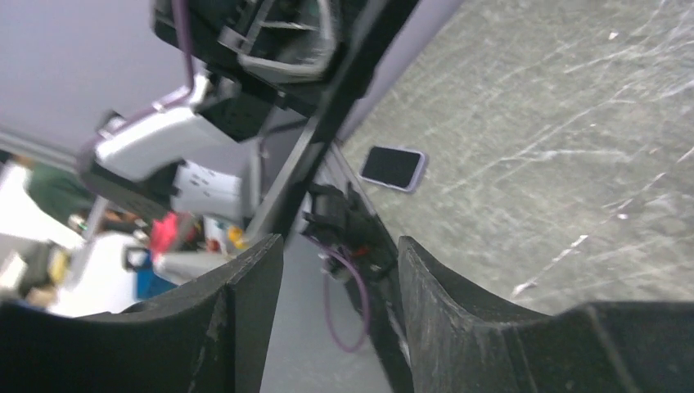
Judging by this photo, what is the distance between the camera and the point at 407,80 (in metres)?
0.752

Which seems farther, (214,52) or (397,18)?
(214,52)

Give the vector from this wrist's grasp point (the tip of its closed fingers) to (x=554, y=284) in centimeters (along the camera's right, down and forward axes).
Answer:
(24.3, 8.7, 26.8)

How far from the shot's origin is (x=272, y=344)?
0.746 m

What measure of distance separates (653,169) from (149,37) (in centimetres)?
75.9

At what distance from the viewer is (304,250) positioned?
782 millimetres

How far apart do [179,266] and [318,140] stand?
32.46 inches

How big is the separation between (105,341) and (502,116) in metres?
0.589

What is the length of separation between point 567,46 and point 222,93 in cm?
49.3

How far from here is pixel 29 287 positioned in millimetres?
2338

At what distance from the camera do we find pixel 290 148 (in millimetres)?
154

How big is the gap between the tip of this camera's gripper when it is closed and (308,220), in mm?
402

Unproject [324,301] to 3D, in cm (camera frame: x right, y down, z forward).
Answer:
(-5.5, 20.4, 67.8)

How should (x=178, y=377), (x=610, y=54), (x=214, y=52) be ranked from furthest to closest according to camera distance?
(x=610, y=54) → (x=214, y=52) → (x=178, y=377)

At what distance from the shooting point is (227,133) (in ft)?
1.170

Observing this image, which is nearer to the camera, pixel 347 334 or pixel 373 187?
pixel 347 334

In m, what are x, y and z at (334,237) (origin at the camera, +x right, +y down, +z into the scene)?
(-0.031, 0.068, 0.577)

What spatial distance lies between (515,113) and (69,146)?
796 millimetres

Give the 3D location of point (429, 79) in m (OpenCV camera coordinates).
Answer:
(0.151, -0.229, 0.706)

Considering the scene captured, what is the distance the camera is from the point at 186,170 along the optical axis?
0.499 meters

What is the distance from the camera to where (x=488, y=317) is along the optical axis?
0.063 meters

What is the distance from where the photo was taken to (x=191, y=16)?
0.248m

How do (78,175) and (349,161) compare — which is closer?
(78,175)

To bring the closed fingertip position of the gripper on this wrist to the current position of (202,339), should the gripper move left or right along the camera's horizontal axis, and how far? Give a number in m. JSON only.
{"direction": "left", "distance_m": 0.023}

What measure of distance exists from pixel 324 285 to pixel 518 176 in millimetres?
404

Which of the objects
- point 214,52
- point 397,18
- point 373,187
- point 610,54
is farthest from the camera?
point 373,187

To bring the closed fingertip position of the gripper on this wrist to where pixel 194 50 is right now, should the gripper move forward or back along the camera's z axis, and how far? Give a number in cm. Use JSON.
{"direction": "forward", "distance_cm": 12.3}
